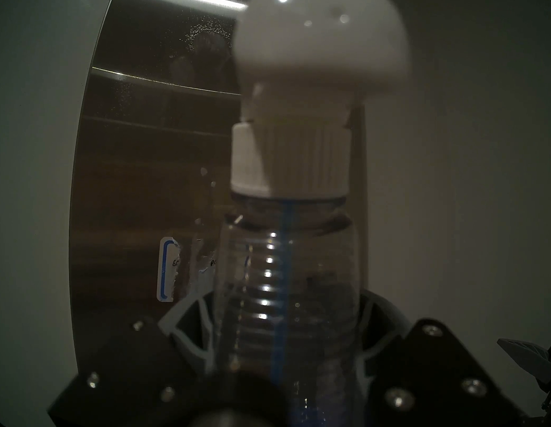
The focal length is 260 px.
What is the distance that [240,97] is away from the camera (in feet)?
0.850

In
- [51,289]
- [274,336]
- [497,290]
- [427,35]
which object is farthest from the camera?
[427,35]

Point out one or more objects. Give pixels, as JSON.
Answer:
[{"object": "white trigger nozzle", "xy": [318, 31]}]

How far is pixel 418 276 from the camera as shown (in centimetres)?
41.0

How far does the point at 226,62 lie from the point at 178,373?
279 mm

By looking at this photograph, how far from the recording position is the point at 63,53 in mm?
201

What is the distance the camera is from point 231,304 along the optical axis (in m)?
0.083

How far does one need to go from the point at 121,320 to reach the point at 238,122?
21.6 centimetres

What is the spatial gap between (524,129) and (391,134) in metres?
0.226

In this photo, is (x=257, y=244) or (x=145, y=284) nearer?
(x=257, y=244)

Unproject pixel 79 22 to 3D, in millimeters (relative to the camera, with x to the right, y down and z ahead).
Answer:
(-199, -191, 204)

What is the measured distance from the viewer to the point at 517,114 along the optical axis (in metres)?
0.345

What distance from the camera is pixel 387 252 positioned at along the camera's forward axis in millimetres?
388

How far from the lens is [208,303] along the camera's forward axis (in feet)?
0.323

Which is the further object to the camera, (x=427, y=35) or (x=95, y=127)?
(x=427, y=35)

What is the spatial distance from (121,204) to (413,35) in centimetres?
58.5

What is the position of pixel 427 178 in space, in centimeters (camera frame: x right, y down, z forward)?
(27.0, -6.2, 42.9)

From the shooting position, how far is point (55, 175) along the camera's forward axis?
0.200 metres
